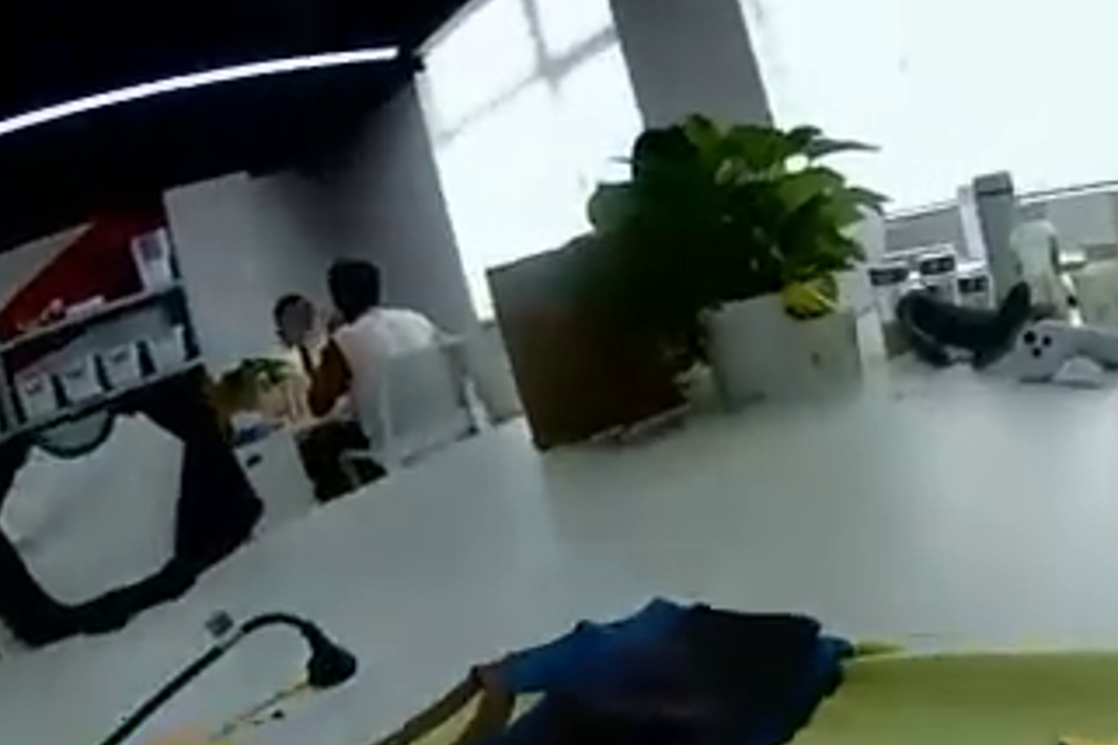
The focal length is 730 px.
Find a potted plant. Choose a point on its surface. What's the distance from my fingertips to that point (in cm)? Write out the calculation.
Where the fingertips would meet: at (638, 715), depth ≈ 12.4 cm
Potted plant: at (722, 234), depth ≈ 83.6 cm
Forward = object depth − fingertip depth = 83.6 − 12.4 = 71.2 cm
Right of the fingertips ≈ 8.5 cm
Down from the fingertips ≈ -28.3 cm
Distance = √(forward² + right² + down²) = √(71.2² + 8.5² + (-28.3)²) = 77.1 cm
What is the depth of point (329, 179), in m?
5.05
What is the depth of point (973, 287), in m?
0.92
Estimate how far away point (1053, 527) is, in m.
0.39
